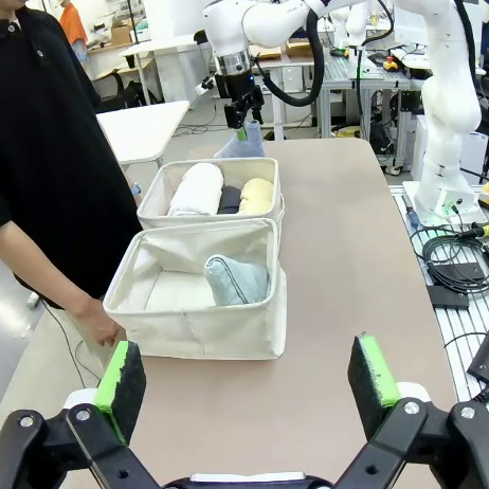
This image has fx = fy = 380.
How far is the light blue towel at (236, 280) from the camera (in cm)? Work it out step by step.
Real span ≈ 6.2 cm
Edges: (236, 261), (236, 304)
Span in the image = 304 − 261 = 43 px
Depth = focal length × real span ÷ span in the image = 380 × 6.2 ÷ 43 = 54.8 cm
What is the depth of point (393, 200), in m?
0.91
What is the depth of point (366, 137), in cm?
235.5
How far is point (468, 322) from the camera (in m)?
0.77
